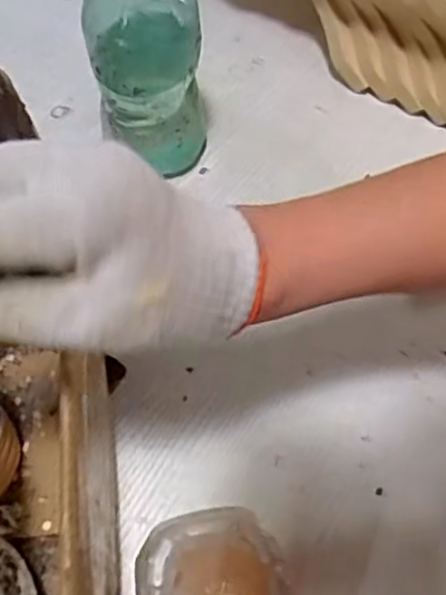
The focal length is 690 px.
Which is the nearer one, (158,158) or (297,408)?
(297,408)

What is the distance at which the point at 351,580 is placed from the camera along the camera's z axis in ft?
1.32

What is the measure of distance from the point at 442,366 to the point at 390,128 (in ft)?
0.68

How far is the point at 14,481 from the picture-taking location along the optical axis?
1.372 feet

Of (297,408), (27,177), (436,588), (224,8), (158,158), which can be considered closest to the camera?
(27,177)

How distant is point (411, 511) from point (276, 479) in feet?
0.27

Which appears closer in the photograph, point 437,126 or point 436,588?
point 436,588

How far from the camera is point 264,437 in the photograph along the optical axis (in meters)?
0.44

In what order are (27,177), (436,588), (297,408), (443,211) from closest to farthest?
(27,177) → (443,211) → (436,588) → (297,408)

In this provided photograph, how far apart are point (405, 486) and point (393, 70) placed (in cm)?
32.4

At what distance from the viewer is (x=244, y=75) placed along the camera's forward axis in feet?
1.92

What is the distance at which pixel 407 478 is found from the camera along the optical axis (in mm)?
427

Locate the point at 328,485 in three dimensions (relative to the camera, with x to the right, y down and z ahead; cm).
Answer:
(6.4, 11.2, 42.6)

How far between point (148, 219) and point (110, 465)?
0.736ft

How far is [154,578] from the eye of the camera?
1.155 ft

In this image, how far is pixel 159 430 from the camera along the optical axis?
0.45 m

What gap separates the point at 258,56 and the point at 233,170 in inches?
5.27

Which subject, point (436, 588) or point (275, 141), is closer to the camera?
point (436, 588)

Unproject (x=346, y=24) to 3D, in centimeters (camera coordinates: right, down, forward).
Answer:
(10.5, -23.0, 55.6)

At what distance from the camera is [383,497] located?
42.2cm

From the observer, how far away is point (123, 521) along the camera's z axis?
42.2cm

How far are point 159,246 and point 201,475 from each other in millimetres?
229

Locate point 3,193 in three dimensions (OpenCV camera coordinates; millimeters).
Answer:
(-74, -35, 230)
